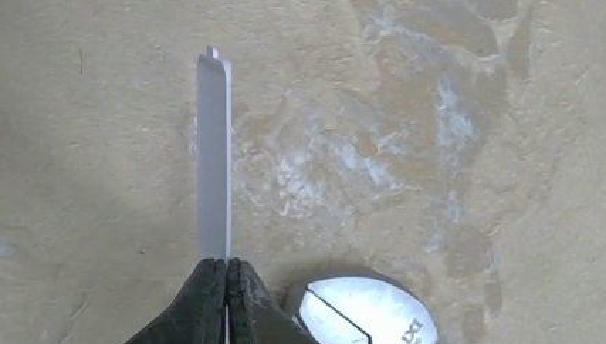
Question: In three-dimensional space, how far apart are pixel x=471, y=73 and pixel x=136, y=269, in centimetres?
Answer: 12.4 cm

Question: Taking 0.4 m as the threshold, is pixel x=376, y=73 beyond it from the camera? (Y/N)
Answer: N

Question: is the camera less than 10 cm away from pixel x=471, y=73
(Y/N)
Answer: N

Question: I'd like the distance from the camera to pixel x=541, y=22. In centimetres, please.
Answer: 21.8 cm

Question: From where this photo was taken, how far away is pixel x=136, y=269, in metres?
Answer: 0.174 m

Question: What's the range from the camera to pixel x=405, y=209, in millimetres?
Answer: 204 mm

